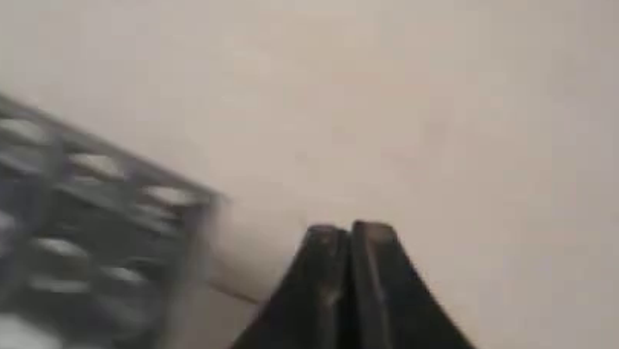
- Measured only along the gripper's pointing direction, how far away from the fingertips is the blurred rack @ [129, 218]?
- Approx. 0.126 meters
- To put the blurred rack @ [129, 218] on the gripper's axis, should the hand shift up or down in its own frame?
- Down
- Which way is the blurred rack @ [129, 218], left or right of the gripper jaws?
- Left
